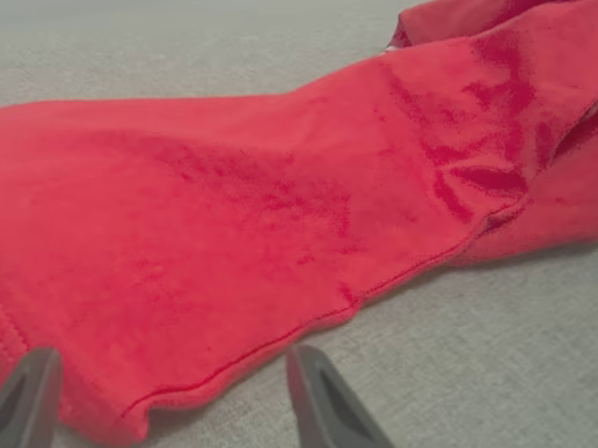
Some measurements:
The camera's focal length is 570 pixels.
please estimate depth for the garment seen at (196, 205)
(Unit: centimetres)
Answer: Around 17.8 cm.
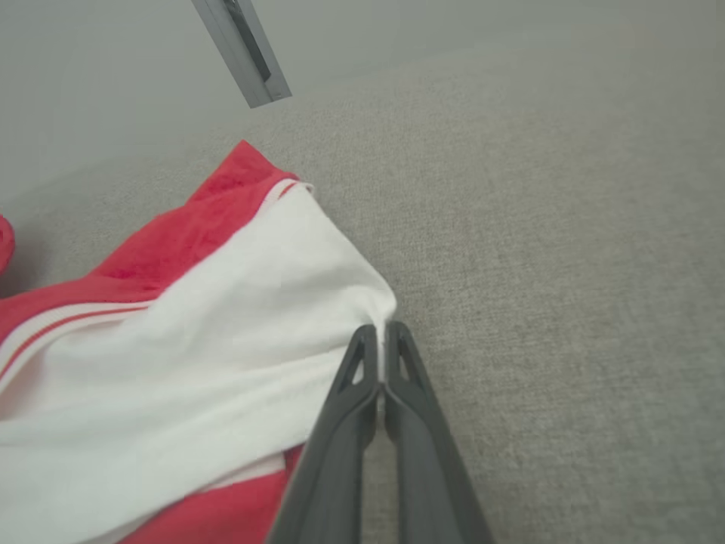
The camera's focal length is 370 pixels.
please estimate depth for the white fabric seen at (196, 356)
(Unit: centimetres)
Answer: Around 12.5 cm.
